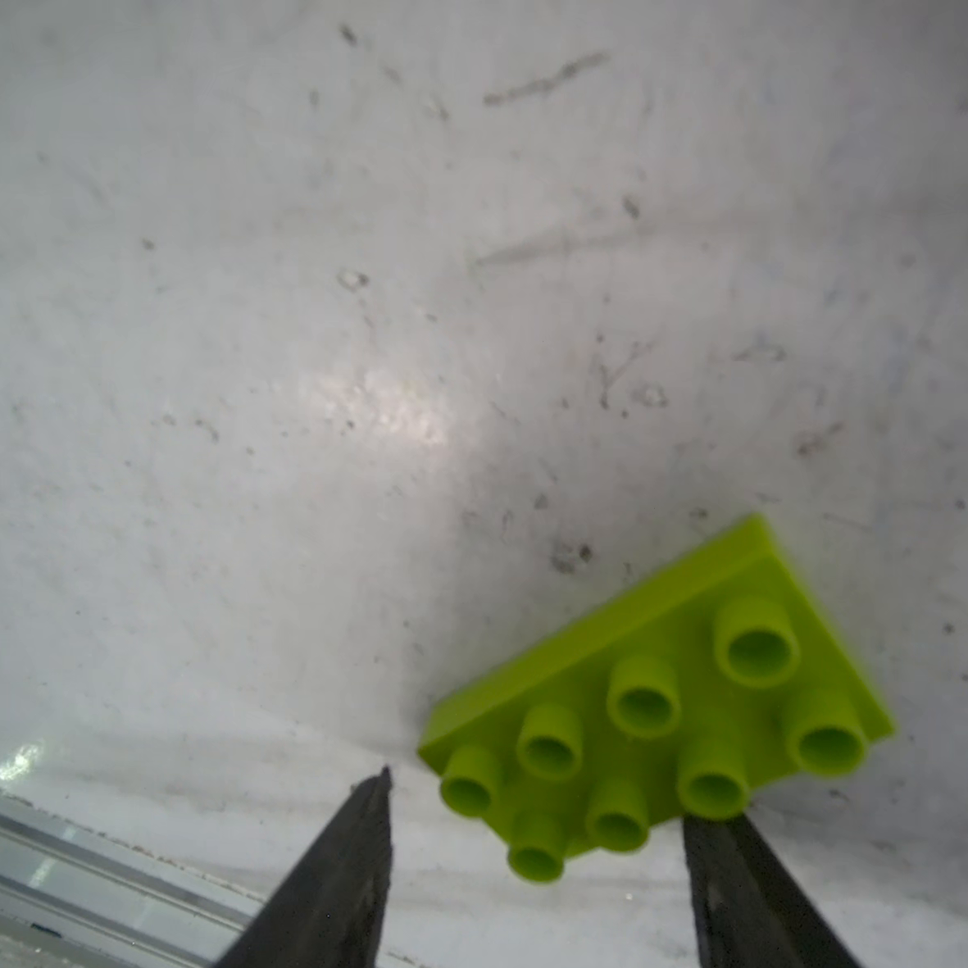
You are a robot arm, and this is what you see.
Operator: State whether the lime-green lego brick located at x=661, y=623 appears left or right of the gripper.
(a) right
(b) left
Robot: a
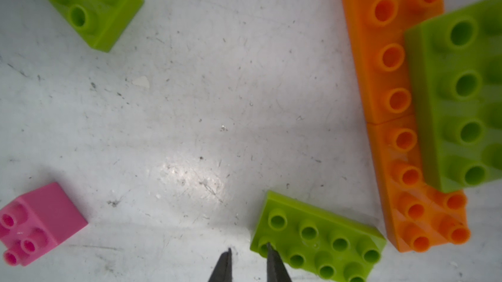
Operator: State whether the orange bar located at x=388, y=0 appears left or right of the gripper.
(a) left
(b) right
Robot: b
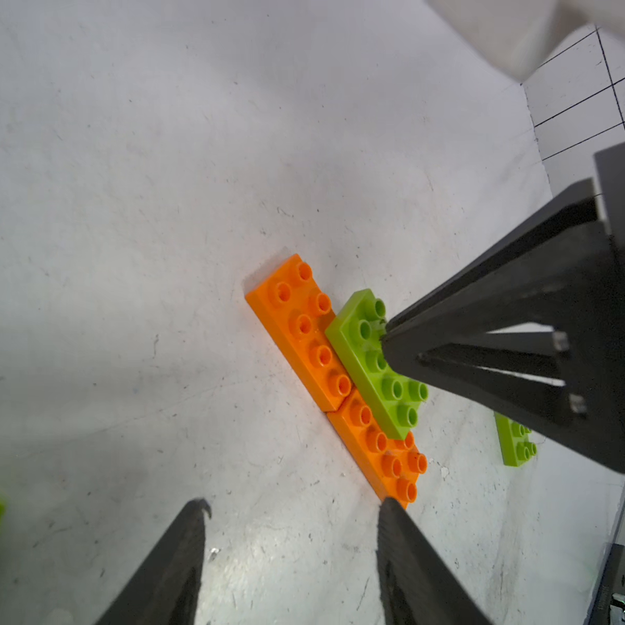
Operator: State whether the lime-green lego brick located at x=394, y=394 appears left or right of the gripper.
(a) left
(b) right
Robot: b
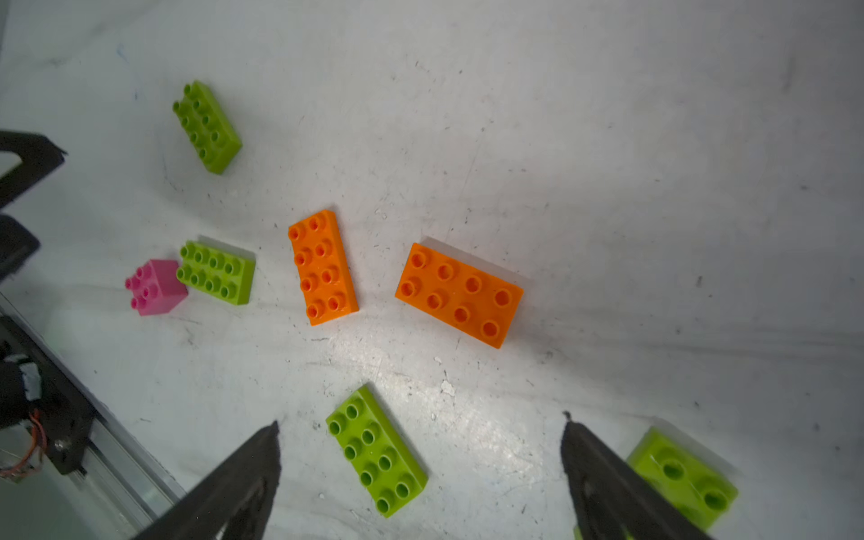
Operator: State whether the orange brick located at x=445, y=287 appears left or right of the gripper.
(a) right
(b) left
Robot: a
